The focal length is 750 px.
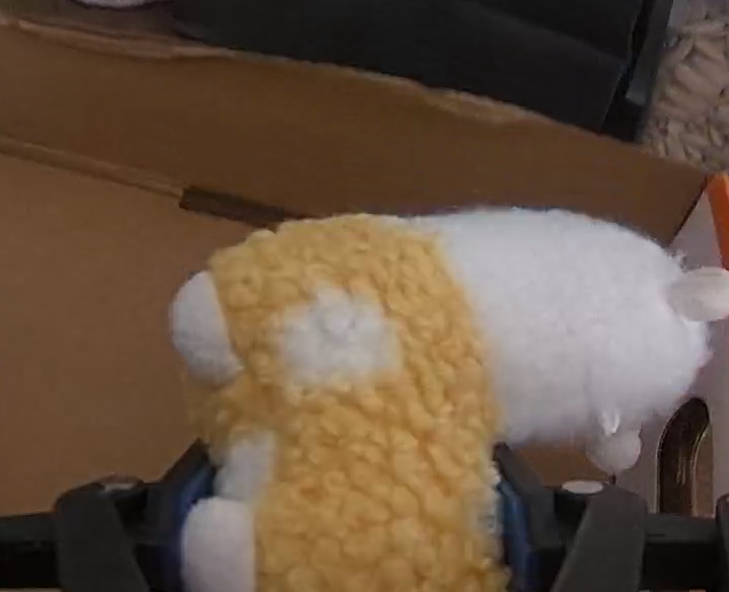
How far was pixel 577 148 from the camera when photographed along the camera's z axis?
0.792 ft

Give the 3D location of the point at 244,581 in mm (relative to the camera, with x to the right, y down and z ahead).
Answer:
(-16, 39, 96)

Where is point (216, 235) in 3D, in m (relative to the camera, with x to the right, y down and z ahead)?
(-0.056, -0.023, 0.283)

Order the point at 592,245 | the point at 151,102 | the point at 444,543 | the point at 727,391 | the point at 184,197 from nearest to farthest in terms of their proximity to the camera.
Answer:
the point at 444,543
the point at 592,245
the point at 727,391
the point at 151,102
the point at 184,197

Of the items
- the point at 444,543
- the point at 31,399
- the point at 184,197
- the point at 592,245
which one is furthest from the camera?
the point at 184,197

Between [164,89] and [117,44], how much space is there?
0.082ft

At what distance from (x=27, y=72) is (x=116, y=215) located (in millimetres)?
70

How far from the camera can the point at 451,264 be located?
5.26 inches

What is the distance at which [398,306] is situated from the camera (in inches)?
4.89

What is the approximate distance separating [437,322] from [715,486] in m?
0.094

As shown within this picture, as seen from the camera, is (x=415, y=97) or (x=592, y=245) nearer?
(x=592, y=245)

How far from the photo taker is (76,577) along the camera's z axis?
0.072 meters

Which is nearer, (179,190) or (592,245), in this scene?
(592,245)

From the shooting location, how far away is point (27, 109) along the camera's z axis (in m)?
0.285

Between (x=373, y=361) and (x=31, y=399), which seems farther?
(x=31, y=399)

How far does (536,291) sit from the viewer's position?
0.133 meters

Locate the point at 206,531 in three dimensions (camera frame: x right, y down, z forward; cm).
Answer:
(-2.2, 3.3, 10.0)

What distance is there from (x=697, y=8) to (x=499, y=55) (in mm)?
98

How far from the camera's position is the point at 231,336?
0.410ft

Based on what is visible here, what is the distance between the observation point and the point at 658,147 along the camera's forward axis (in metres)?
0.342

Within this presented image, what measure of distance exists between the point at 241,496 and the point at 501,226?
72 mm

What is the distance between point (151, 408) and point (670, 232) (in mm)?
183

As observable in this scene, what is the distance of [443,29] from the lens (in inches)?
13.81
